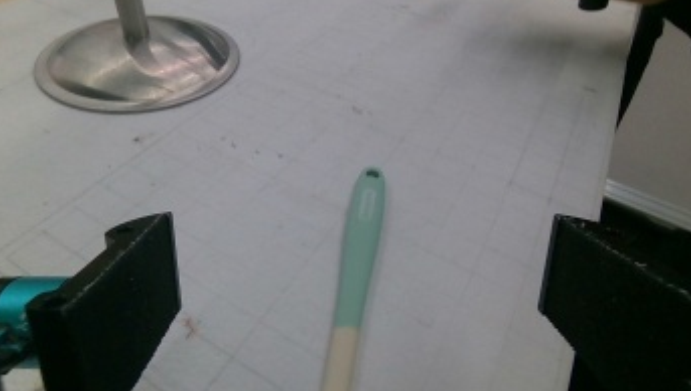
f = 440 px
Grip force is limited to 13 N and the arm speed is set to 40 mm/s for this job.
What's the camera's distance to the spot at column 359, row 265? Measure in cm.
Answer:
21.2 cm
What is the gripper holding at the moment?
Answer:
Nothing, it is open.
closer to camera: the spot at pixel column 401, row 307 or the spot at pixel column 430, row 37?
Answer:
The spot at pixel column 401, row 307
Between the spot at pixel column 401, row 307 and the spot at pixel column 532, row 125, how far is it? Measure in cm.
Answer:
19.0 cm
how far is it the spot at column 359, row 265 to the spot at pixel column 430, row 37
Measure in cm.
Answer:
27.6 cm
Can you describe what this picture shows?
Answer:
A pair of black gripper jaws is open over a marked white surface, with a pale green and cream handle lying between them and a round metal base with a post at the upper left.
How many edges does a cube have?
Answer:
A cube has 12 edges.
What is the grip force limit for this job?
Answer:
The grip force limit is 13 N.
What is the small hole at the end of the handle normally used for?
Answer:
It is normally used for hanging the item on a hook.
